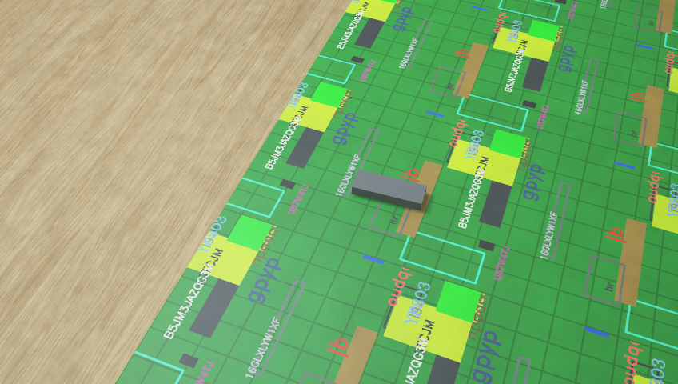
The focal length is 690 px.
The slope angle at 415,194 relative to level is 0 degrees.
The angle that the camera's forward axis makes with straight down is 39 degrees.
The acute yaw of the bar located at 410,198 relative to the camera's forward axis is 74 degrees.
